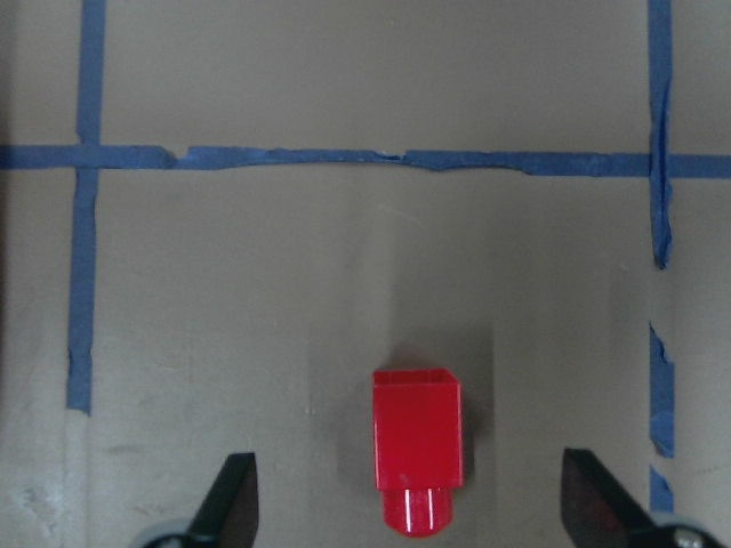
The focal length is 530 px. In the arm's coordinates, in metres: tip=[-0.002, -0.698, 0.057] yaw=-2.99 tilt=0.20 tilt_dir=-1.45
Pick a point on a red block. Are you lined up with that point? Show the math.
Red block: pixel (417, 402)
Spot straight below the gripper: (401, 445)
Error right in the picture ≈ 0.006 m
Error up in the picture ≈ 0.014 m
Picture right, in the arm's axes = (cos(yaw), sin(yaw)) = (cos(-2.99), sin(-2.99)) = (-0.989, -0.151)
Picture up, in the arm's axes = (-sin(yaw), cos(yaw)) = (0.151, -0.989)
Move = error right × picture right + error up × picture up = 0.006 × (-0.989, -0.151) + 0.014 × (0.151, -0.989) = (-0.004, -0.015) m
Target = tip + move = (-0.002, -0.698) + (-0.004, -0.015) = (-0.006, -0.713) m
Length of the move = √((-0.004)² + (-0.015)²) = 0.016 m
Lined up (within 0.02 m)? 0.016 < 0.02, so yes
